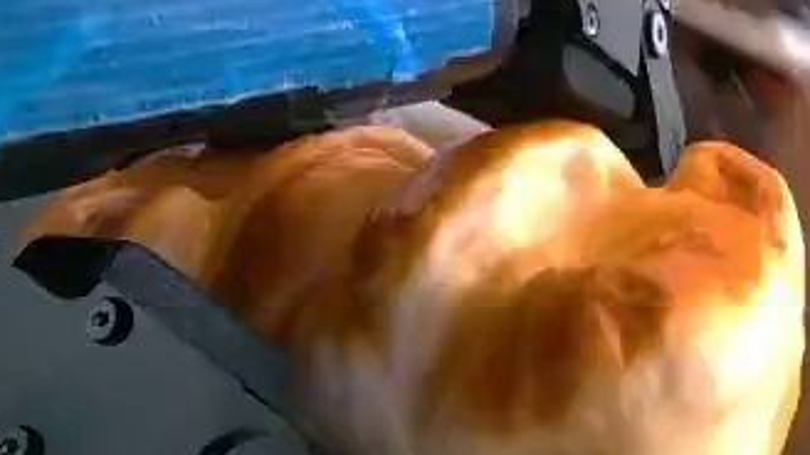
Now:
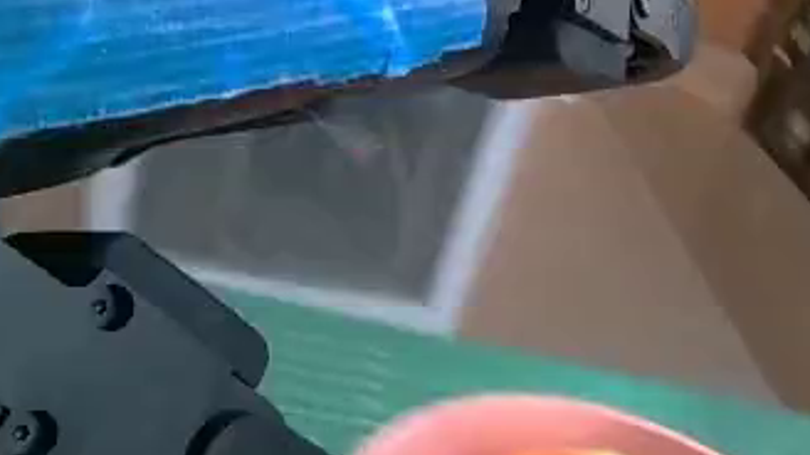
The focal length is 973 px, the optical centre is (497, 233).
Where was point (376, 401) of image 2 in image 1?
out of view
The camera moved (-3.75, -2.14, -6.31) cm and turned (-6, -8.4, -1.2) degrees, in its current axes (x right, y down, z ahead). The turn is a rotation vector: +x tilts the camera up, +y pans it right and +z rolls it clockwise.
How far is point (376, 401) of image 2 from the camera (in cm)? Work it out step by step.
Match in image 1: out of view, so can't triangulate
Depth by eye ≈ 47.8 cm
